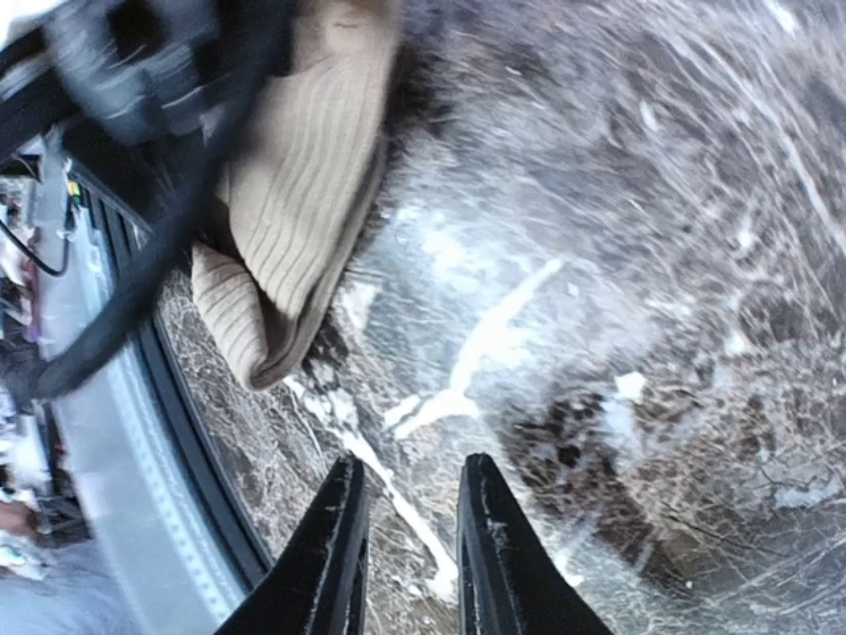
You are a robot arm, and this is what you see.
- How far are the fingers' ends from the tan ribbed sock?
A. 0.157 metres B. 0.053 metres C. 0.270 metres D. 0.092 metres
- D
